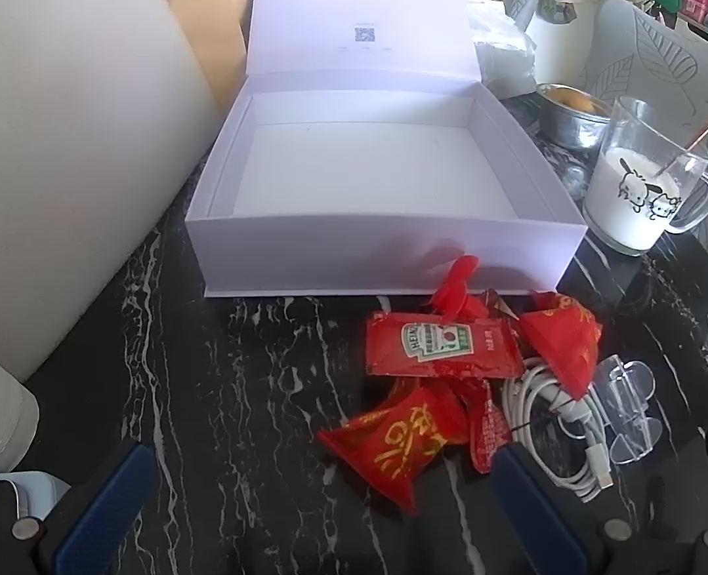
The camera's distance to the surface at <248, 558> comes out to 140 mm.
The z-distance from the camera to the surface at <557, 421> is 188 mm.
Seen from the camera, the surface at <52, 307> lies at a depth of 196 mm.
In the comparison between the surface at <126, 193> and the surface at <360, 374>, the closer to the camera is the surface at <360, 374>.
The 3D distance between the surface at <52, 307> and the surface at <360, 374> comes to 191 mm.
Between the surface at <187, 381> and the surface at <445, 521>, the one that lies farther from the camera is the surface at <187, 381>.
